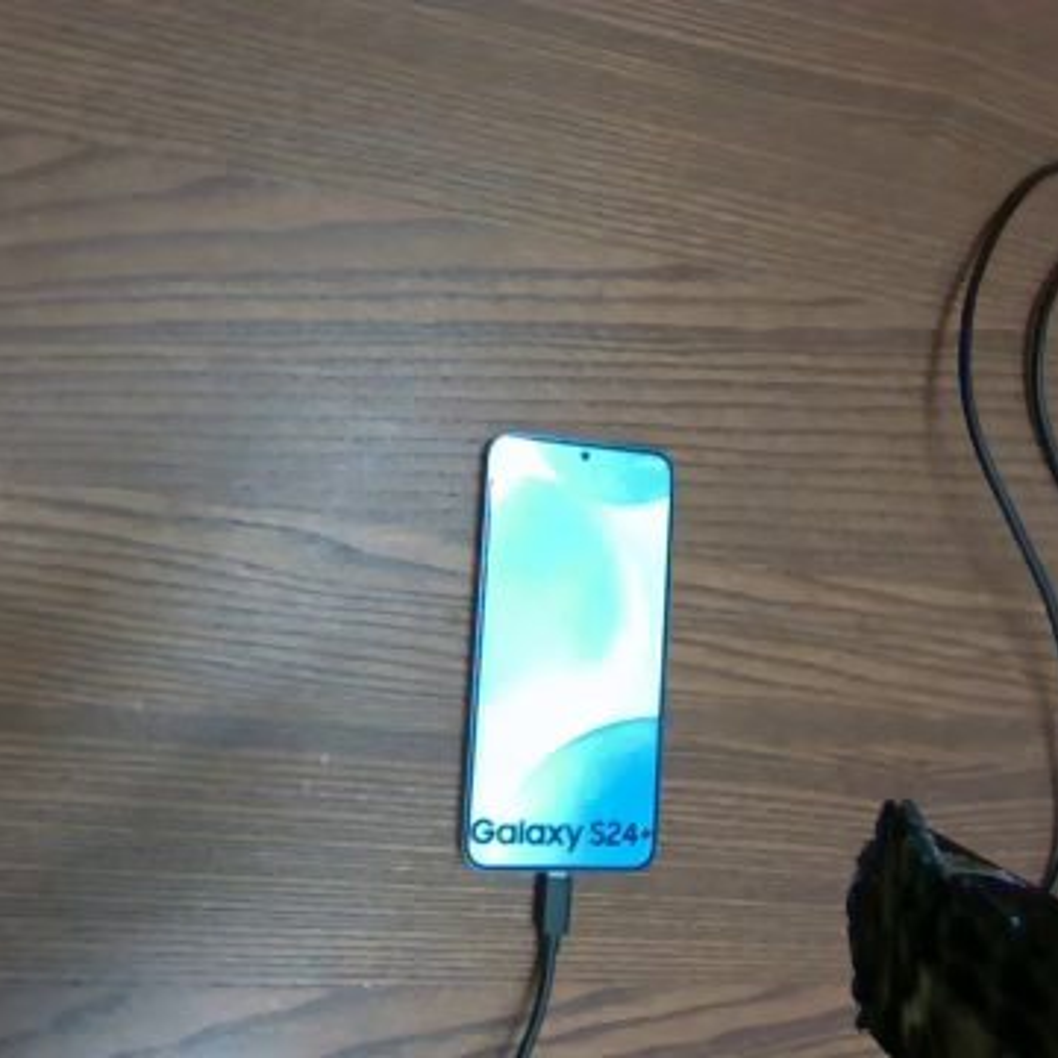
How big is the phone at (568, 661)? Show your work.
Actual size ≈ 15.7 cm
Edges: (557, 869), (581, 441)
Size in the image = sqrt((581 - 557)^2 + (869 - 441)^2) = 429 px
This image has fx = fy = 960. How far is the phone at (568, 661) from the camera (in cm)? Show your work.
Depth = focal length * actual size / size in the image = 960 * 15.7 / 429 = 35.1 cm
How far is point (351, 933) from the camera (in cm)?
33.3
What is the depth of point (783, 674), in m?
0.38
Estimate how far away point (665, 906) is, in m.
0.36
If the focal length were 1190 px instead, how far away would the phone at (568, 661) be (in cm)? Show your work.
Depth = focal length * actual size / size in the image = 1190 * 15.7 / 429 = 43.6 cm
